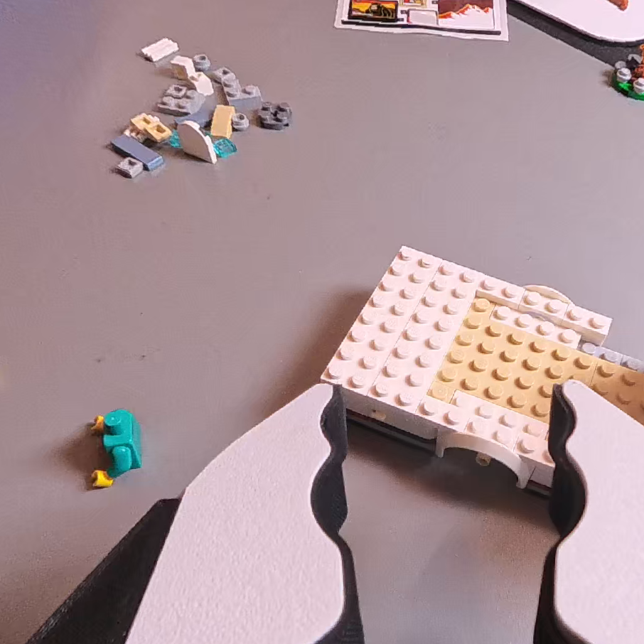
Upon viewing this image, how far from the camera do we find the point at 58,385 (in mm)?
221

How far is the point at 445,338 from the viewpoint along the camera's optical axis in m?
0.188

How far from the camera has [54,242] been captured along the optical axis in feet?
0.872

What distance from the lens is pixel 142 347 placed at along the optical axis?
0.747 feet

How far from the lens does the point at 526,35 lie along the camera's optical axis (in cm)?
34.6

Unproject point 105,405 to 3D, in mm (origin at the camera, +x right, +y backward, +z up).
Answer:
(-70, -214, -31)

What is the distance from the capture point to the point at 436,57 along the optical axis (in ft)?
1.102

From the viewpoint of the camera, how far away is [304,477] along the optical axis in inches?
3.78

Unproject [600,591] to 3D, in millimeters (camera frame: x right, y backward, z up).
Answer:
(36, -64, -35)

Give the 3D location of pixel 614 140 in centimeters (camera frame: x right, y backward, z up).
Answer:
(14.8, -28.3, 9.0)

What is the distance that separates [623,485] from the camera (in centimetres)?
8.3

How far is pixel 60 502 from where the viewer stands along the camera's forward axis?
19.2 centimetres
